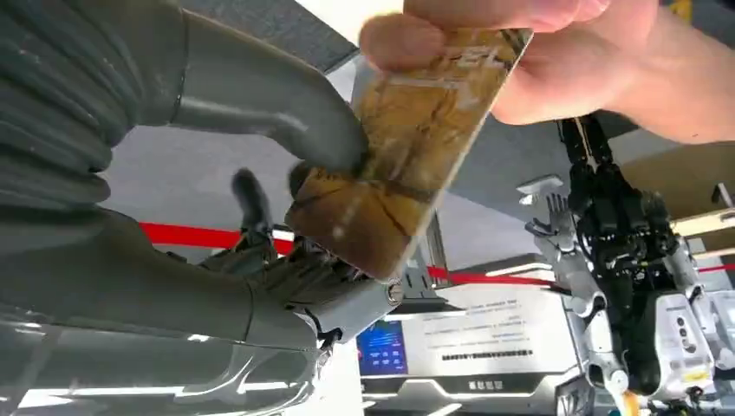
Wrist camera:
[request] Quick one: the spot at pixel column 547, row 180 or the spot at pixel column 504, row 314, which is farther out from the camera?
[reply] The spot at pixel column 504, row 314.
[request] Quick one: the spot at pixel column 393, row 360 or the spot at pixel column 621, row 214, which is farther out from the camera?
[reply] The spot at pixel column 393, row 360.
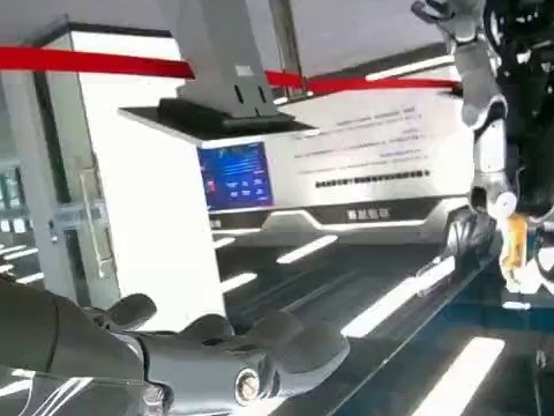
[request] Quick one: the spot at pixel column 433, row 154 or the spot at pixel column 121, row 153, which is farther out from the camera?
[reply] The spot at pixel column 433, row 154.
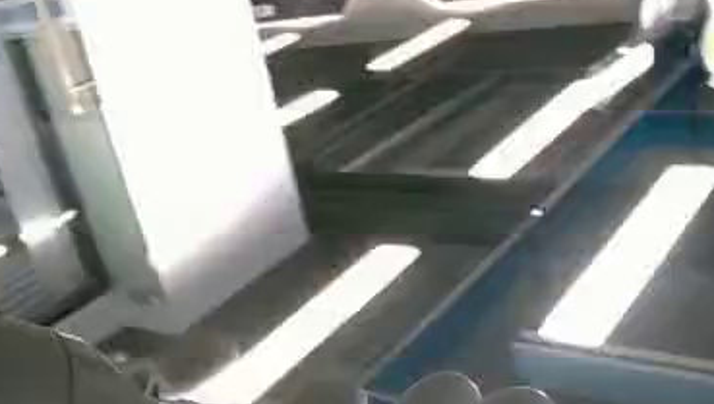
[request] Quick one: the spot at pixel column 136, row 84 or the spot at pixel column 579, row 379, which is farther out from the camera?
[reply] The spot at pixel column 136, row 84.
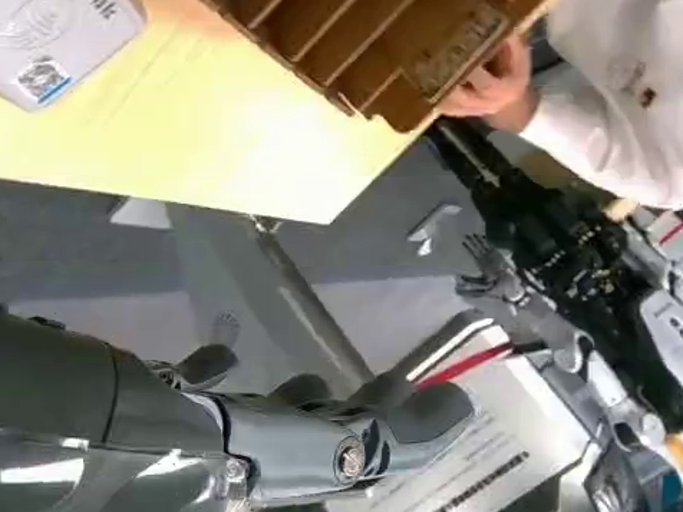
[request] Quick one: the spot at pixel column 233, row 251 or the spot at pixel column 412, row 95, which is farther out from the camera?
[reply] The spot at pixel column 233, row 251.
